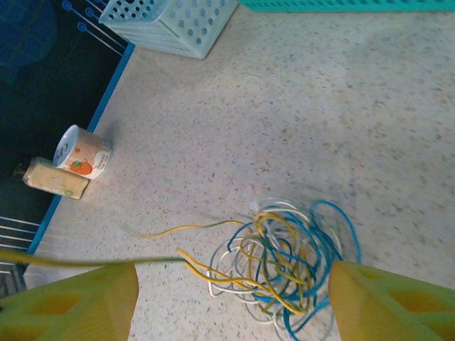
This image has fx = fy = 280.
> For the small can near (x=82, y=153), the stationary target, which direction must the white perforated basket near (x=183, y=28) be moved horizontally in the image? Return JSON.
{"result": "left"}
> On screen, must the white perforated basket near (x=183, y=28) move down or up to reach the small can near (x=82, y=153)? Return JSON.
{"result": "down"}
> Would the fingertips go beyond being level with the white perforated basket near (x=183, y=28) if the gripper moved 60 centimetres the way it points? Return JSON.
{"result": true}
